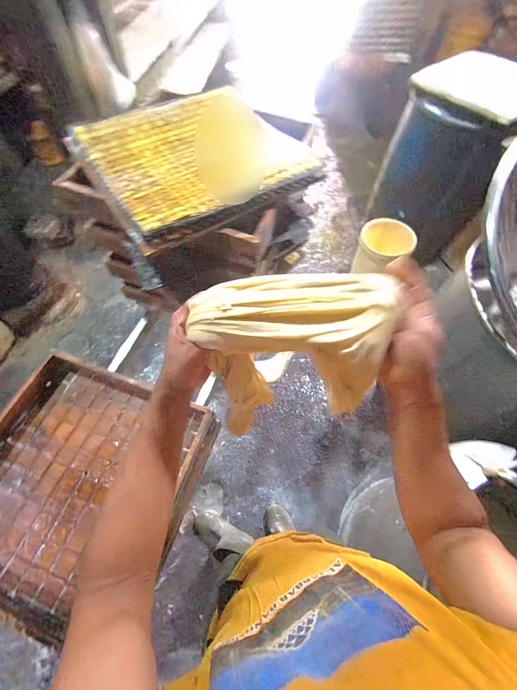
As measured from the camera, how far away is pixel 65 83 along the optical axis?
4.049ft

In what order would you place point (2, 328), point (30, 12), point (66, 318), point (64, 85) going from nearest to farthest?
point (30, 12), point (64, 85), point (2, 328), point (66, 318)

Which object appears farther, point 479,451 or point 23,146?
point 23,146

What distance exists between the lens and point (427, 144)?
1523 millimetres

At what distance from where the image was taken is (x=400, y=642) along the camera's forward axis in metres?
0.21

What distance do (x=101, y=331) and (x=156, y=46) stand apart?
1.62 m

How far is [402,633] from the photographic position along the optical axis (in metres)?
0.22

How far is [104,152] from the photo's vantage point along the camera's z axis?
69.8 cm

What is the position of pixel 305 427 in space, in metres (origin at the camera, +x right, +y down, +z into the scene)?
(0.254, 0.443, 1.475)

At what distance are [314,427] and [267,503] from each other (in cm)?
43.8

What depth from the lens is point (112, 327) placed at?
181.5cm

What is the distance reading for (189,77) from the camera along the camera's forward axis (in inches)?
79.35

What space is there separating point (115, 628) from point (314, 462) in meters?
1.26

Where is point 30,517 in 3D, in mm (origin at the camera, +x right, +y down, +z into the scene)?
(-596, 449, 715)

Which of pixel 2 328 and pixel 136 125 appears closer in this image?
pixel 136 125

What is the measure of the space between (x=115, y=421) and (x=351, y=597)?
791 millimetres

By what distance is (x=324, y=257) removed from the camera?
214.5 cm

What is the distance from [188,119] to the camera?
2.544ft

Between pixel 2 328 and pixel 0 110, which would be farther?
pixel 0 110

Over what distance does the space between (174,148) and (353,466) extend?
1.47 m

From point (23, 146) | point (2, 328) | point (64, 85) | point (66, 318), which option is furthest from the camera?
point (23, 146)

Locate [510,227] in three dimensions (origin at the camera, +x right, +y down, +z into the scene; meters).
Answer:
(1.019, -0.477, 1.108)

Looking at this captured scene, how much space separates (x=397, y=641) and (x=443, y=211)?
210.5 cm
